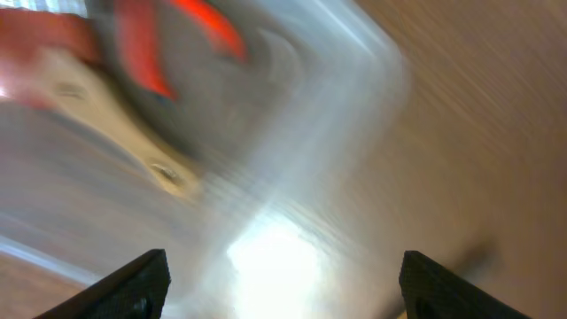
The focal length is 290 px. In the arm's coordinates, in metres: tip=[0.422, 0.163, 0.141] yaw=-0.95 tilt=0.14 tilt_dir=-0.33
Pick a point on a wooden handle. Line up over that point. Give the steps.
Wooden handle: at (75, 89)
Going straight down, the gripper lands at: (261, 138)
Offset right in the picture ~ -0.126 m
Offset up in the picture ~ 0.044 m
Picture right, in the arm's axes = (cos(yaw), sin(yaw)) = (cos(-0.95), sin(-0.95)) = (0.582, -0.813)
Picture up, in the arm's axes = (-sin(yaw), cos(yaw)) = (0.813, 0.582)
Move = offset right * picture right + offset up * picture up = -0.126 * (0.582, -0.813) + 0.044 * (0.813, 0.582) = (-0.038, 0.128) m
Goal = tip + move = (0.422, 0.163) + (-0.038, 0.128) = (0.384, 0.291) m
Distance to move = sqrt((-0.038)**2 + 0.128**2) = 0.134 m
Already lined up (within 0.02 m)? 0.134 >= 0.02, so no
